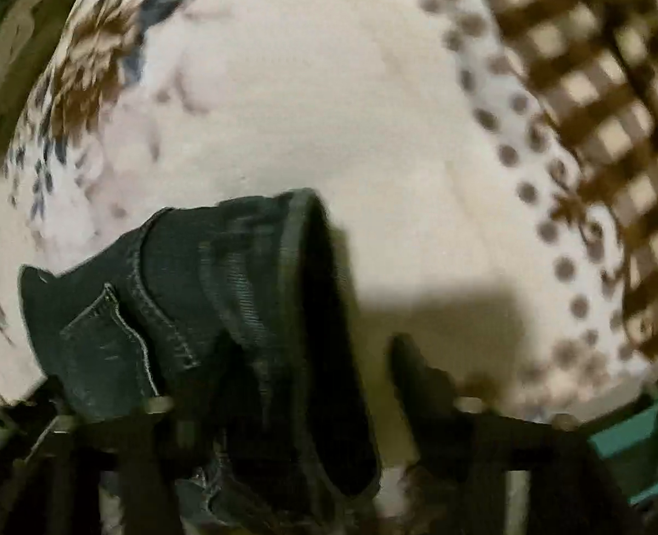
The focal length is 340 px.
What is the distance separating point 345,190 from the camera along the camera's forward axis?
0.147 m

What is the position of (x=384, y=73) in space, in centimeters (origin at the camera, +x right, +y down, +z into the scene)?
(2.5, -8.3, 12.8)

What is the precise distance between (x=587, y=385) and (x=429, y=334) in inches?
3.45

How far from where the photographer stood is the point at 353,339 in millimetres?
160

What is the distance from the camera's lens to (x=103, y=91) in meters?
0.181

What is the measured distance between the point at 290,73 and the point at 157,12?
0.123m

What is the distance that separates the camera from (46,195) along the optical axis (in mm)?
229

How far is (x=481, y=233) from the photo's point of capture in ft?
0.435

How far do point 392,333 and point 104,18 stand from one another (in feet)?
1.040

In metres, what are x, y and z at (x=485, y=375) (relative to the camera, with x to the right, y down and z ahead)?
(0.072, 0.050, 0.141)

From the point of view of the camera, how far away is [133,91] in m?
0.170

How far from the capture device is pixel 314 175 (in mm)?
148

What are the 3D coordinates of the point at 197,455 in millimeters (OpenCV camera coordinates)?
(-29, 44, 65)

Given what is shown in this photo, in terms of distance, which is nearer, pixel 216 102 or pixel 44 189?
pixel 216 102

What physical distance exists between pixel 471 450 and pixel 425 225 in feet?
0.316

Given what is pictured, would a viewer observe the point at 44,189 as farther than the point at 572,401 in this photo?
Yes

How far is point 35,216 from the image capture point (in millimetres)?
244

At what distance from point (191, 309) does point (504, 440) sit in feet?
0.368

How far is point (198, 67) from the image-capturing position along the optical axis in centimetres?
15.2

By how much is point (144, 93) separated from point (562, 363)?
27.1 centimetres

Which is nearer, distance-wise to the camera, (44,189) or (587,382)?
(587,382)
